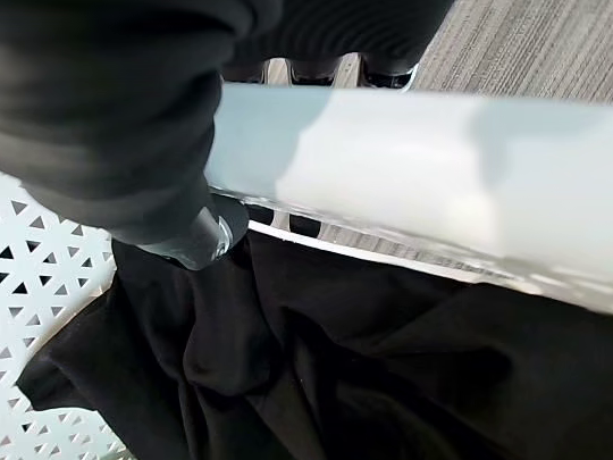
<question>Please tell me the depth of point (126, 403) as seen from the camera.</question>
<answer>7 in</answer>
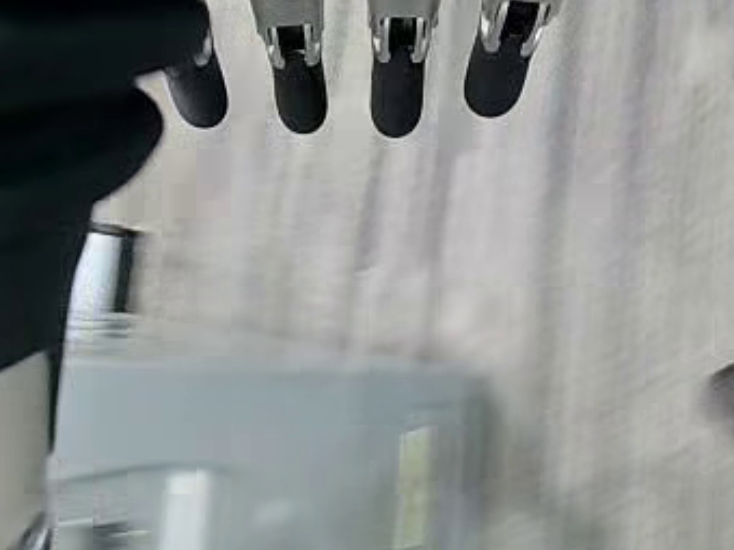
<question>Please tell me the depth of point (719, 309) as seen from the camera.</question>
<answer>23 in</answer>
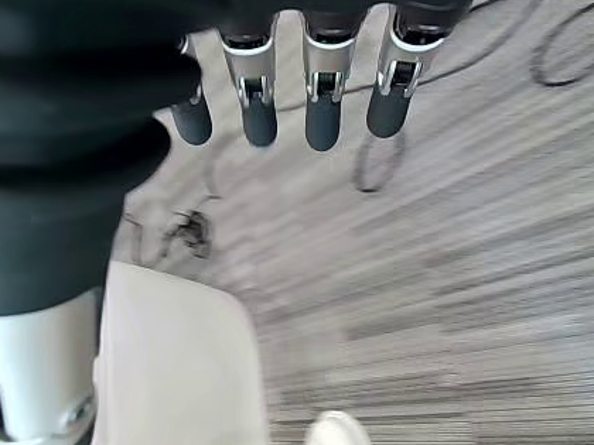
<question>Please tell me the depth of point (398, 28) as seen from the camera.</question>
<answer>4 in</answer>
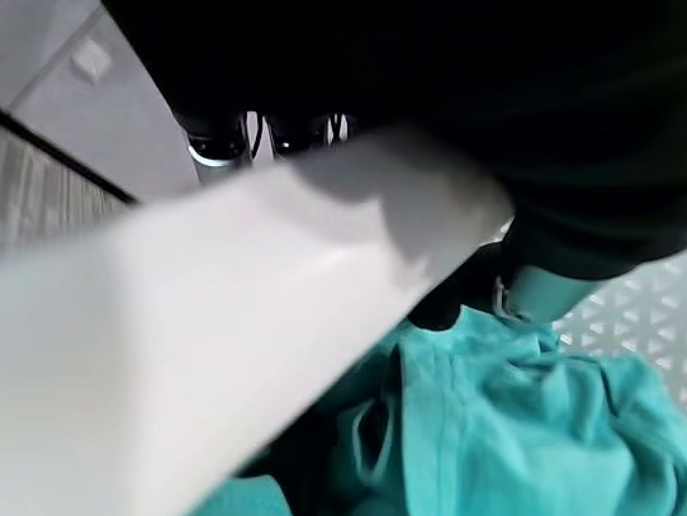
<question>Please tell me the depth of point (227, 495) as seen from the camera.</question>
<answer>3 in</answer>
